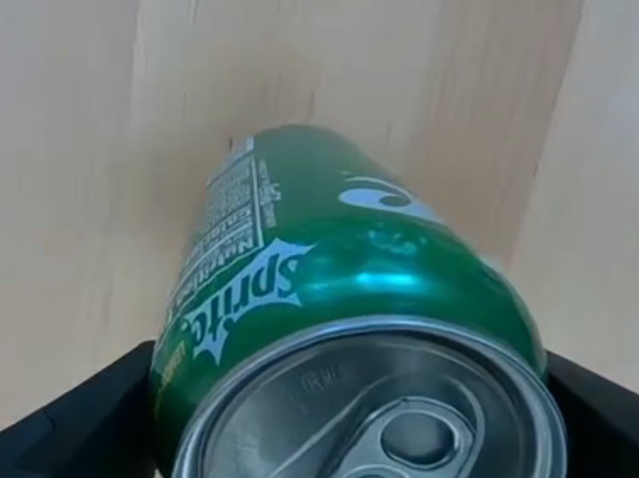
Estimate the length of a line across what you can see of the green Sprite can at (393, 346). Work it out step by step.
True span ~ 5.4 cm
Edge pixels: (156, 346), (540, 346)
Span in pixels = 540 - 156 = 384 px
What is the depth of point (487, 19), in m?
0.175
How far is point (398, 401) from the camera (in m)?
0.071
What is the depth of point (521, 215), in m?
0.194
